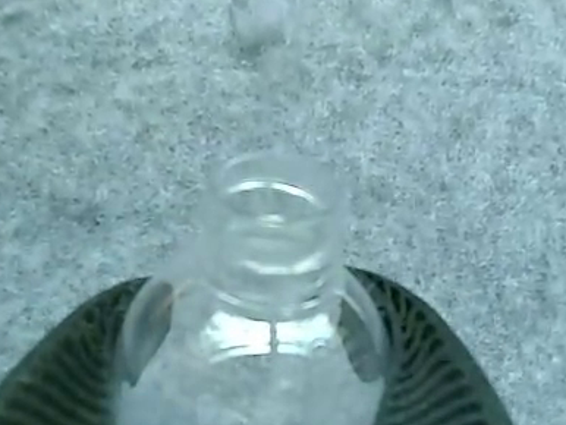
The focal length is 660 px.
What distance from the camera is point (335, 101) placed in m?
0.188

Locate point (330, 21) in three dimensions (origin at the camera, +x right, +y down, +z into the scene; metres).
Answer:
(0.014, -0.056, 0.190)

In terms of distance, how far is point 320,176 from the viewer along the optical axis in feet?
0.602

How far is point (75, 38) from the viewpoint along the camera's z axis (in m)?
0.172

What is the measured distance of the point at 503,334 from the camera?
0.633 feet

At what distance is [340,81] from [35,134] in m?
0.084

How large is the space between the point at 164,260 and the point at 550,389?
0.380 feet

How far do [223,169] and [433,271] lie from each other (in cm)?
6.6

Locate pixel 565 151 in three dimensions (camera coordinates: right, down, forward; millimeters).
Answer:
(88, -19, 205)

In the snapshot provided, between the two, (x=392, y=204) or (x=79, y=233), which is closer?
(x=79, y=233)

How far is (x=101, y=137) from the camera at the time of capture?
0.559 ft

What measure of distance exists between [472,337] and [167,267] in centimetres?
8.8

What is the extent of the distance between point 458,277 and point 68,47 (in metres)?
0.125

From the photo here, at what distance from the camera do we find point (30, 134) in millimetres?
166

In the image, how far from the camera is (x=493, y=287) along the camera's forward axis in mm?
194

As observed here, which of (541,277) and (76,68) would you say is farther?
(541,277)

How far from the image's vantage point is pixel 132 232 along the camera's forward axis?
0.557ft

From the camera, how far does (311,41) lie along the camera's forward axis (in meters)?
0.188

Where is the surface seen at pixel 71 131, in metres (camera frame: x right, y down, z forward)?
(-0.054, -0.021, 0.169)

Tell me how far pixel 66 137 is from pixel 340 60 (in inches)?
3.12

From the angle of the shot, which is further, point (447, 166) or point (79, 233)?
point (447, 166)
